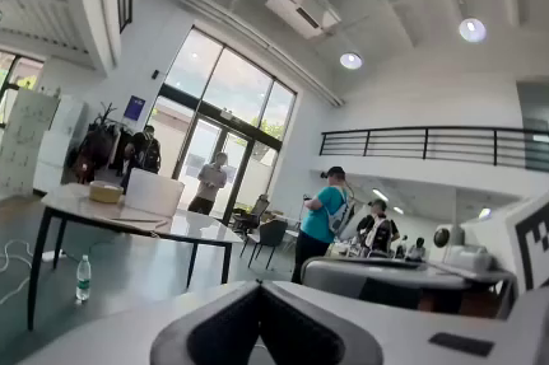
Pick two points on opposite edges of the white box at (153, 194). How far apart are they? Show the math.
Actual span ≈ 34.2 cm
Edges: (127, 186), (179, 202)
Span in the image = √((179 − 127)² + (202 − 186)²) = 54 px
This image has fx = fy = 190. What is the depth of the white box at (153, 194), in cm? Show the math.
Depth = focal length × actual span / span in the image = 190 × 34.2 / 54 = 120.3 cm
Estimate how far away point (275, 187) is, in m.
5.490
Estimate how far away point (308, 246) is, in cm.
217.7
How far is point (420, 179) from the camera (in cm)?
356.6
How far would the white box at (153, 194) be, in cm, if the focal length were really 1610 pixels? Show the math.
Depth = focal length × actual span / span in the image = 1610 × 34.2 / 54 = 1019.7 cm
